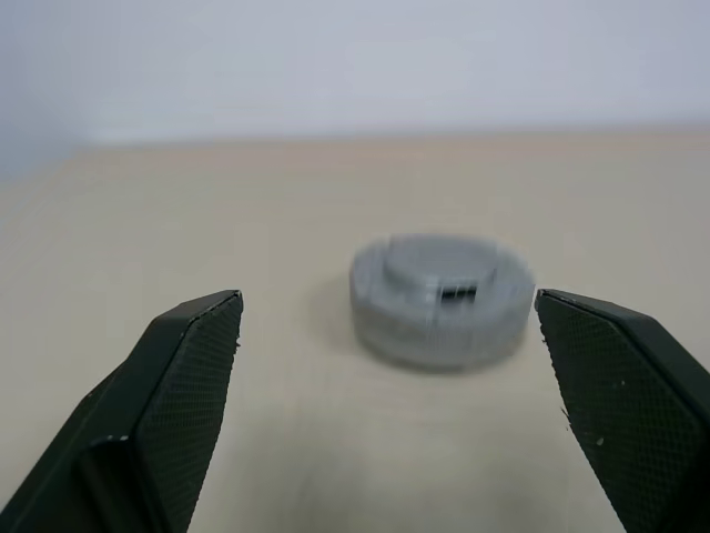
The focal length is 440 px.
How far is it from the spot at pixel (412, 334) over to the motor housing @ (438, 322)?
0.014 m

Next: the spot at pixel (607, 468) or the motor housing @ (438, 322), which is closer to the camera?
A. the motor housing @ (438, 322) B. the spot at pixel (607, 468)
B

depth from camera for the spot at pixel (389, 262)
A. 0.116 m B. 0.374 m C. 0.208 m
C

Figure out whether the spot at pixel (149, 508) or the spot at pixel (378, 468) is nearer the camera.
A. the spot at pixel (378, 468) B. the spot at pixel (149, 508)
B

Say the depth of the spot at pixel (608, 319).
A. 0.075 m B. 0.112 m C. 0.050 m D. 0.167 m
A

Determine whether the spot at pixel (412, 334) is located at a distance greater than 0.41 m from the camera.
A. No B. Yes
A

